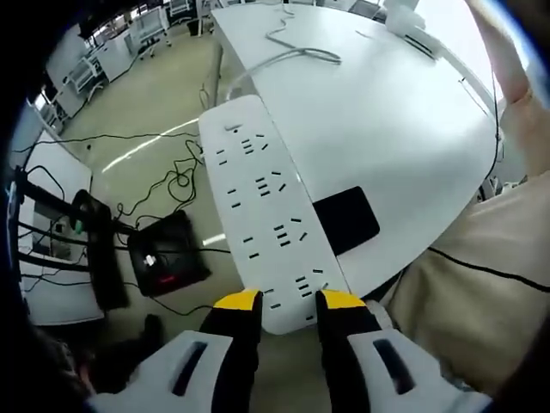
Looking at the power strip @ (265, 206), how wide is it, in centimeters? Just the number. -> 7.2
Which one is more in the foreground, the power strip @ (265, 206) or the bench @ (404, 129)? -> power strip
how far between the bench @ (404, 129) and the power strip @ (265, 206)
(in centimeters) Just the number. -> 23.1
